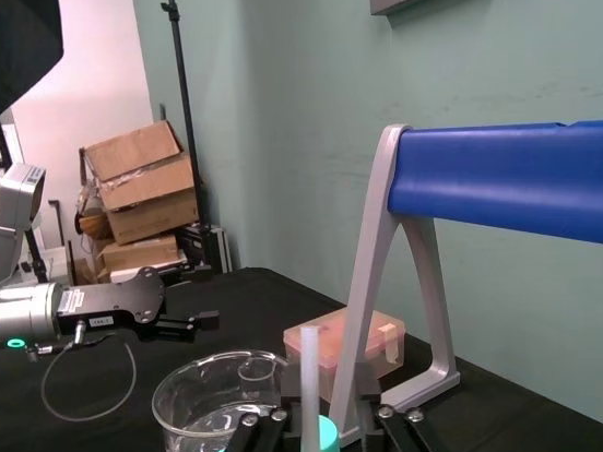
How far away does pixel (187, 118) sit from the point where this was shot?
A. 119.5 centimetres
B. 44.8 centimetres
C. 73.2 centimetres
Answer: A
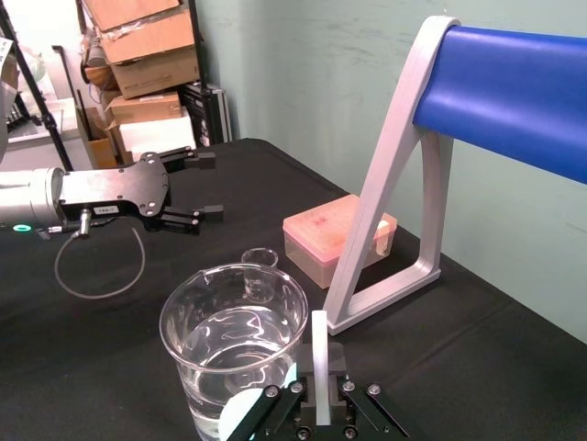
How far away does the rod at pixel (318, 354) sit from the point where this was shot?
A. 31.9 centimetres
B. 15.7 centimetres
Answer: B
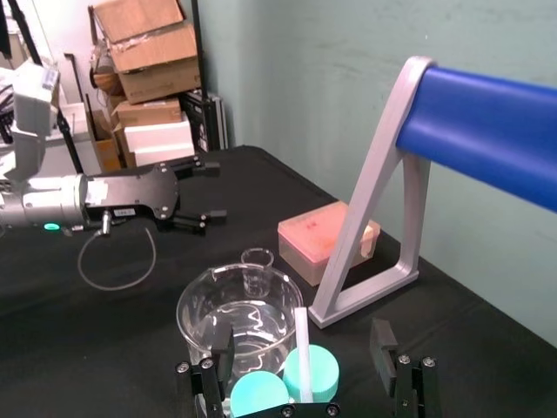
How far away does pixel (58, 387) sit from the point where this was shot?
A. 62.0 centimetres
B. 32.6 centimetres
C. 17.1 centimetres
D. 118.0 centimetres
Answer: B
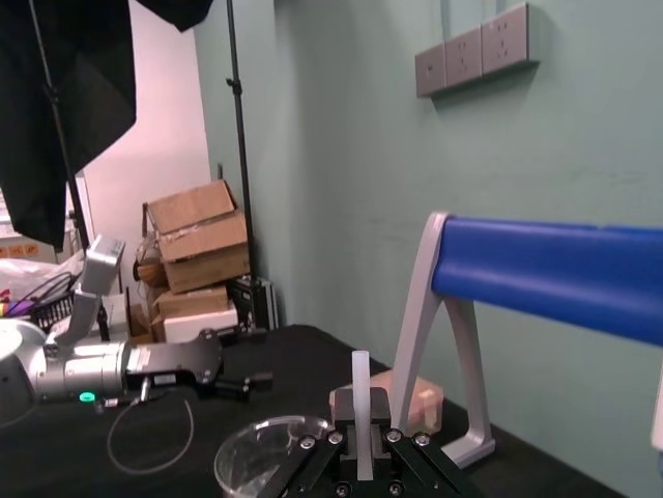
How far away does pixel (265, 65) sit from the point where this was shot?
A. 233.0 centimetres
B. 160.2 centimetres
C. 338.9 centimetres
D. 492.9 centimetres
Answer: B
